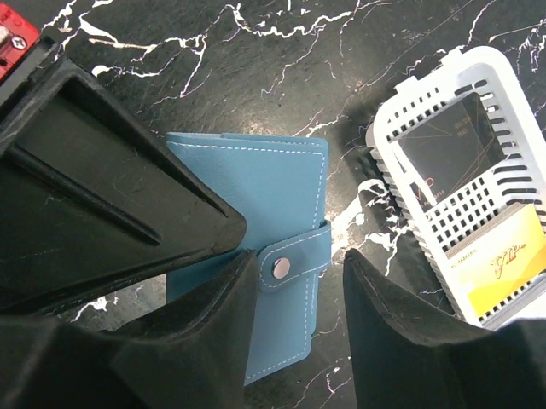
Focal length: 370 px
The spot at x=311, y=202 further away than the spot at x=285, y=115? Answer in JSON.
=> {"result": false}
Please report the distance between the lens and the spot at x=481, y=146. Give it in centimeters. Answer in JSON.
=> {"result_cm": 25.1}
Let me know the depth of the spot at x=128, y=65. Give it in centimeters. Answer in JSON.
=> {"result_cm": 22.8}
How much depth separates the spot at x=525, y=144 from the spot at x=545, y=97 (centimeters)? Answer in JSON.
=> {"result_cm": 3.9}
